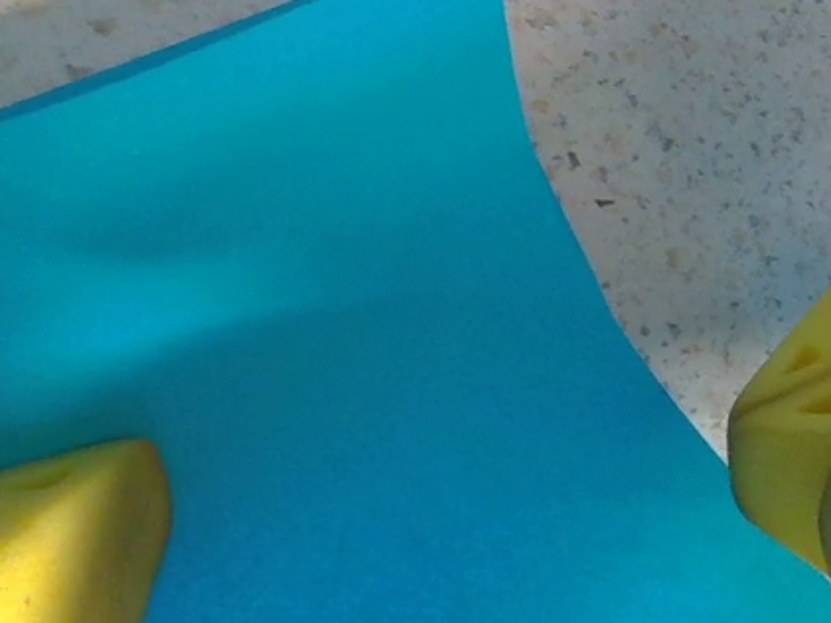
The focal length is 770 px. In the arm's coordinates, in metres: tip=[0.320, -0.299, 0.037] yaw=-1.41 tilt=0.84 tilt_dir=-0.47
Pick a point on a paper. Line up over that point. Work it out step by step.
Paper: at (273, 249)
Going straight down, the gripper lands at: (403, 463)
Gap right in the image ≈ -0.022 m
Gap up in the image ≈ 0.030 m
Image right, in the arm's axes = (cos(yaw), sin(yaw)) = (cos(-1.41), sin(-1.41)) = (0.160, -0.987)
Image up, in the arm's axes = (-sin(yaw), cos(yaw)) = (0.987, 0.160)
Move = gap right × image right + gap up × image up = -0.022 × (0.160, -0.987) + 0.030 × (0.987, 0.160) = (0.026, 0.027) m
New position = tip + move = (0.320, -0.299) + (0.026, 0.027) = (0.346, -0.272) m
Distance to move = √(0.026² + 0.027²) = 0.037 m
Lined up already (within 0.02 m)? 0.037 ≥ 0.02, so no
